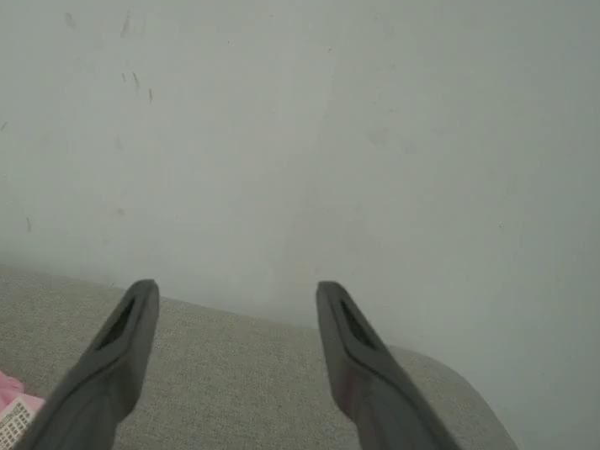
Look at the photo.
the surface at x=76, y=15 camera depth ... 16.9 inches
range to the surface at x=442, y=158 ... 20.3 inches
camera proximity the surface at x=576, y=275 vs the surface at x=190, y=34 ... The surface at x=190, y=34
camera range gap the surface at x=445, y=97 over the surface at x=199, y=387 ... 6.9 inches
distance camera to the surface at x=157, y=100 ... 18.5 inches
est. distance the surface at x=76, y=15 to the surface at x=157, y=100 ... 4.9 inches
